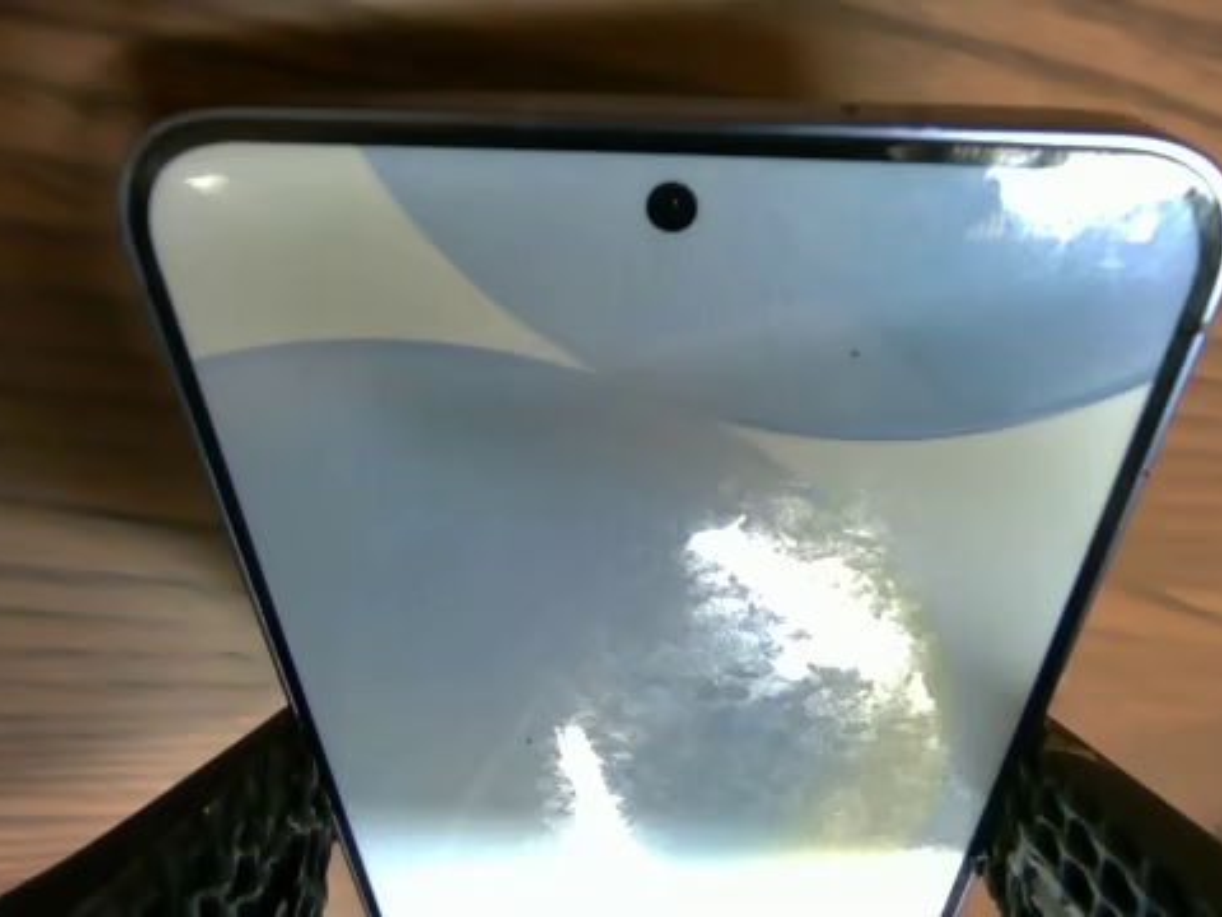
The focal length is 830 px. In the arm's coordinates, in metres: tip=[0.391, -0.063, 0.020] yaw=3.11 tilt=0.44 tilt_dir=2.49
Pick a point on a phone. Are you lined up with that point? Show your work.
Phone: pixel (681, 393)
Where the gripper would land: (671, 753)
Error right in the picture ≈ -0.001 m
Error up in the picture ≈ 0.052 m
Picture right, in the arm's axes = (cos(yaw), sin(yaw)) = (cos(3.11), sin(3.11)) = (-1.000, 0.032)
Picture up, in the arm's axes = (-sin(yaw), cos(yaw)) = (-0.032, -1.000)
Move = error right · picture right + error up · picture up = -0.001 · (-1.000, 0.032) + 0.052 · (-0.032, -1.000) = (-0.001, -0.052) m
Goal = tip + move = (0.391, -0.063) + (-0.001, -0.052) = (0.390, -0.115) m
Length of the move = √((-0.001)² + (-0.052)²) = 0.052 m
Lined up (within 0.02 m)? 0.052 ≥ 0.02, so no
